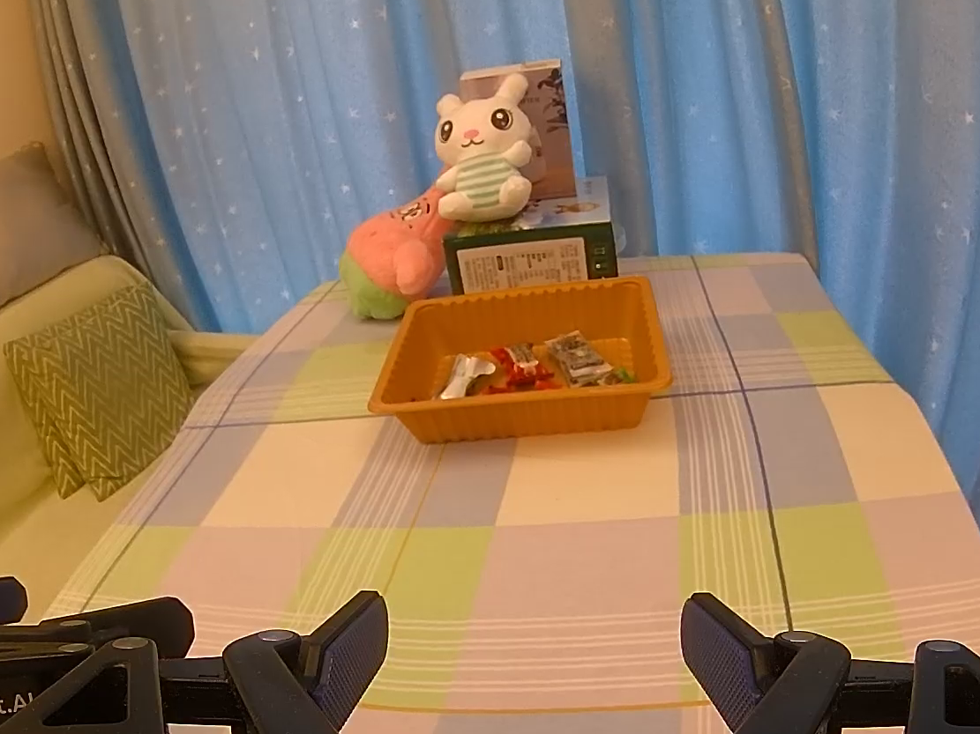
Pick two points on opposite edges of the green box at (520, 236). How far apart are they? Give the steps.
Actual size: about 20.5 cm
Edges: (443, 245), (616, 225)
Apparent size = sqrt((616 - 443)^2 + (245 - 225)^2) = 174 px
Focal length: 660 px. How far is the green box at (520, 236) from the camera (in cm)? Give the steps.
Depth = focal length * actual size / apparent size = 660 * 20.5 / 174 = 77.8 cm
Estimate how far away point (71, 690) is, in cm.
6.8
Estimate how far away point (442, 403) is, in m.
0.572
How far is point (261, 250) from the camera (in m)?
1.413
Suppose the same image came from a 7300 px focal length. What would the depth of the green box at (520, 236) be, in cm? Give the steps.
Depth = focal length * actual size / apparent size = 7300 * 20.5 / 174 = 860.1 cm
